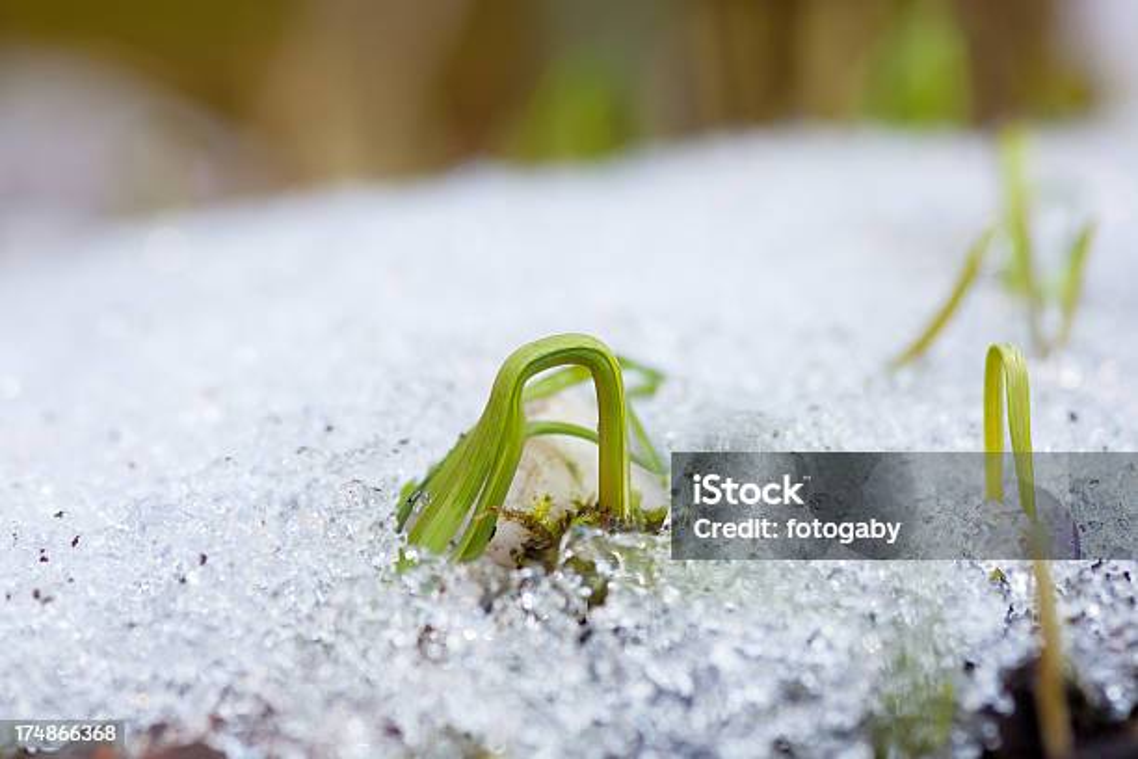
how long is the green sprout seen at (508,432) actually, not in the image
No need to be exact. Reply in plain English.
close to 5 centimeters
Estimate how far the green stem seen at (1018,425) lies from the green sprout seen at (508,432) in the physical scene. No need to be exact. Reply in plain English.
roughly 9 centimeters
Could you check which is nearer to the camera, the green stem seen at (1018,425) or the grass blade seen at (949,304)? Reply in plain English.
Pretty sure it's the green stem.
